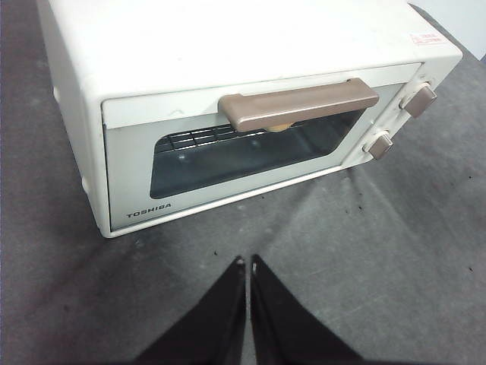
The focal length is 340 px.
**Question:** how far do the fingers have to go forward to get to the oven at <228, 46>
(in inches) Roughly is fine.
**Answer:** Estimated 6 in.

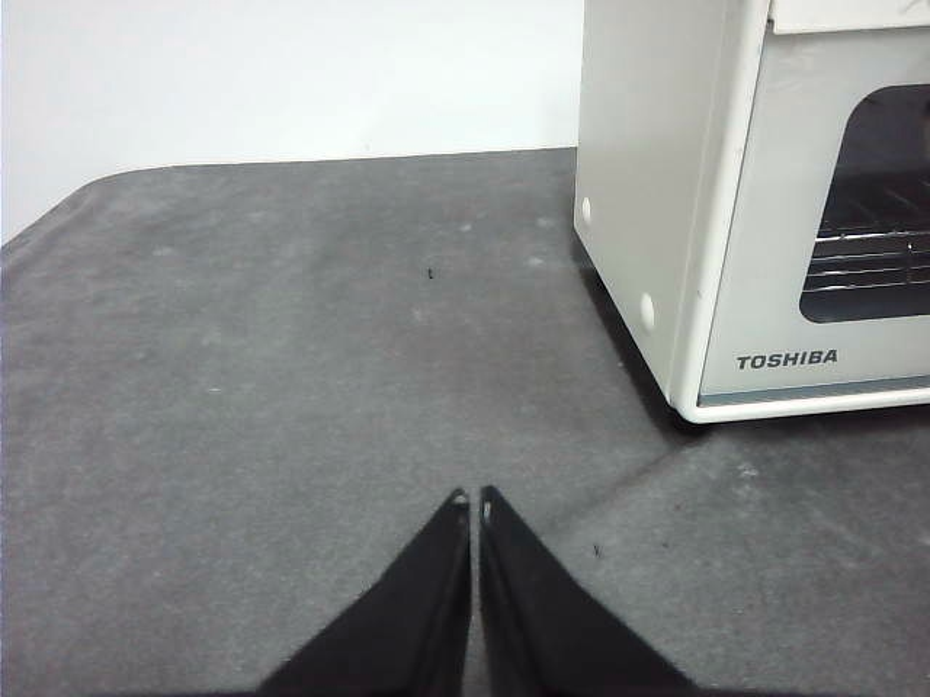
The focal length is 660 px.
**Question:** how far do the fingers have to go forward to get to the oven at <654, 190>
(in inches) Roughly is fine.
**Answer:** Estimated 7 in.

